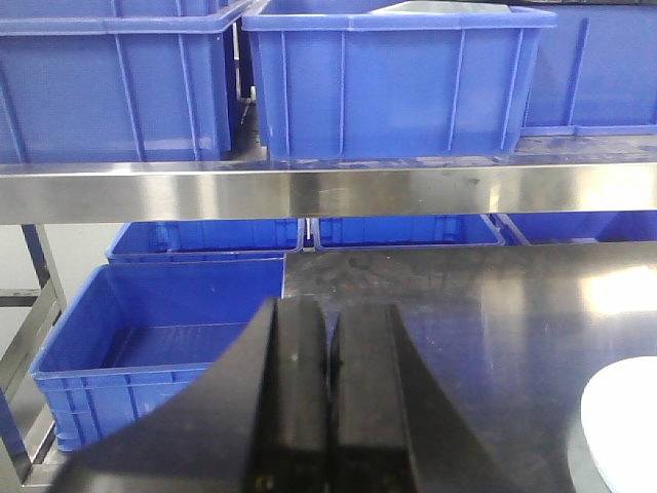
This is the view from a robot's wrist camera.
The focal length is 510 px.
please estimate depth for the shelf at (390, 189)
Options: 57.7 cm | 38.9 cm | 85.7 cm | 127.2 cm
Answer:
57.7 cm
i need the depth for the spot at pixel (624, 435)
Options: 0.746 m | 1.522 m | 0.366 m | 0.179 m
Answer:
0.366 m
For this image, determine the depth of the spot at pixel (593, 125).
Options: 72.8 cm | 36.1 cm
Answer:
72.8 cm
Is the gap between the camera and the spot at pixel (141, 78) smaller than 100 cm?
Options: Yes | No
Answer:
Yes
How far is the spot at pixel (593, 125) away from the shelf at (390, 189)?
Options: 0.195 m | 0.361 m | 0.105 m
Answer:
0.361 m
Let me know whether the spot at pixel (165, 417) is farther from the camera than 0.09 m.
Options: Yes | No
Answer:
No
